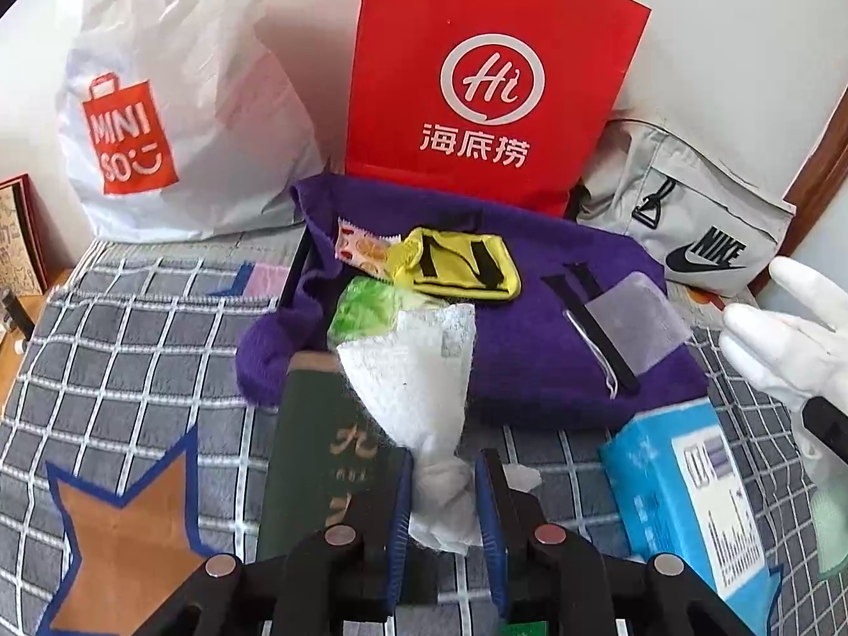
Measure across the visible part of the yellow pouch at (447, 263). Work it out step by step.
Physical span ≈ 10.4 cm
Edges: (387, 257), (517, 271)
Span in pixels = √((517 − 387)² + (271 − 257)²) = 131 px
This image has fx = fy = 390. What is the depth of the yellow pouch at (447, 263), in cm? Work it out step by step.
Distance from the camera = focal length × physical span / span in pixels = 390 × 10.4 / 131 = 31.0 cm
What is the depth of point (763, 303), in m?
0.570
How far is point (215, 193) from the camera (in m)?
0.249
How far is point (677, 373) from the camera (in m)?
0.293
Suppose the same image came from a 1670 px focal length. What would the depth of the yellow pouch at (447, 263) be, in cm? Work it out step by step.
Distance from the camera = focal length × physical span / span in pixels = 1670 × 10.4 / 131 = 132.6 cm
